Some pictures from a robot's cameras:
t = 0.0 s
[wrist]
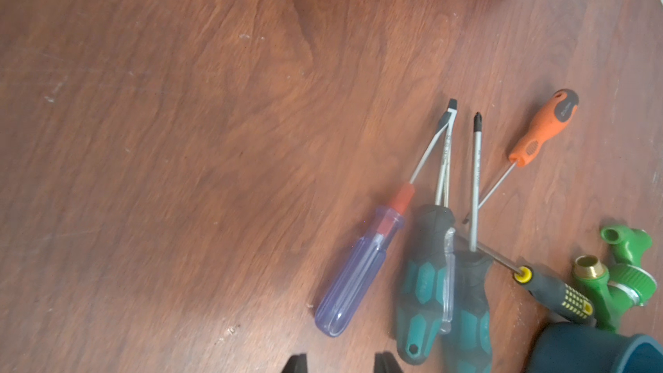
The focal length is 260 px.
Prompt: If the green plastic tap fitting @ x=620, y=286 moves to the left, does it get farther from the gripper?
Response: no

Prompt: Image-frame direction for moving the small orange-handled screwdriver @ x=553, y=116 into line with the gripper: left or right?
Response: left

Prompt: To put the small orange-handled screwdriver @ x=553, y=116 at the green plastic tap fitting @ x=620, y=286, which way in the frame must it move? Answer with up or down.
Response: down

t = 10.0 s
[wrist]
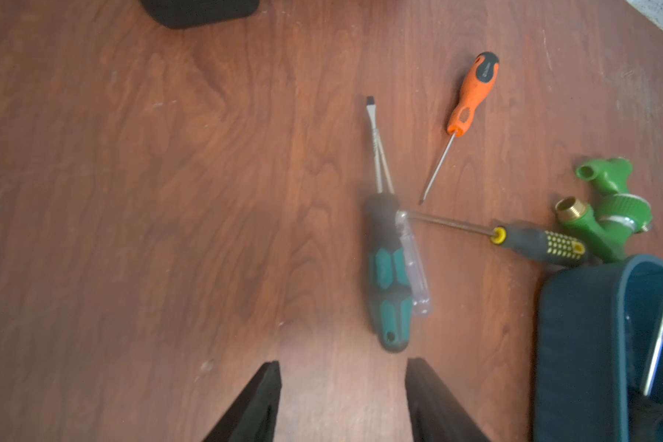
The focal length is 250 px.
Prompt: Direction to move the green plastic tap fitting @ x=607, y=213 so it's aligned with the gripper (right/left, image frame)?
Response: left

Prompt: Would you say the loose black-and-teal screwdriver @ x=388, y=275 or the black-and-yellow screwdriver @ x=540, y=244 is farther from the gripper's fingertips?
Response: black-and-yellow screwdriver

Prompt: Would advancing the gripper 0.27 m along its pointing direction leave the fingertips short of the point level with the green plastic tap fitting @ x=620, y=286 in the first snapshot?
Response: no

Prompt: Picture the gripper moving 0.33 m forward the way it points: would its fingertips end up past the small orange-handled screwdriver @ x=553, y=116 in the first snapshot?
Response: yes

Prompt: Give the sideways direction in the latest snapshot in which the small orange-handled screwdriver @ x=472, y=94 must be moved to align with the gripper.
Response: left

